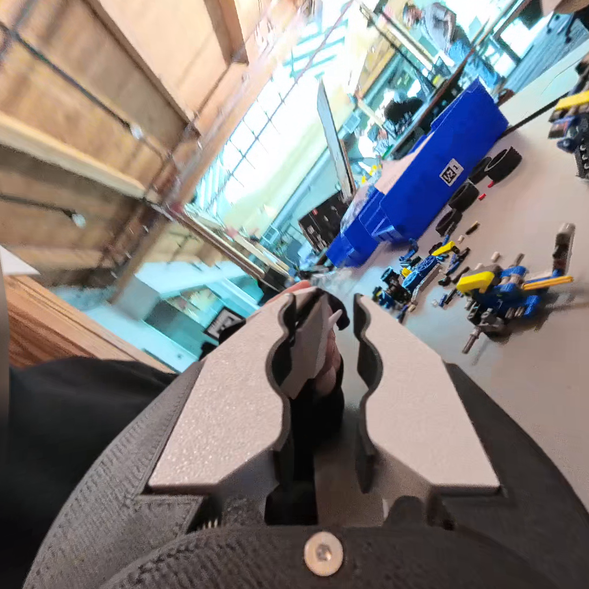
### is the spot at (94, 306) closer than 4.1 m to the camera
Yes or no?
no

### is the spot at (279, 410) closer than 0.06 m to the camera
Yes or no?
no

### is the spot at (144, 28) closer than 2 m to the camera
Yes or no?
no

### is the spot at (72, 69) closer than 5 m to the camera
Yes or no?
yes

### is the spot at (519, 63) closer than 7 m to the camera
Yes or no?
yes

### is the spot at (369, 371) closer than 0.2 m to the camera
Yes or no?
yes

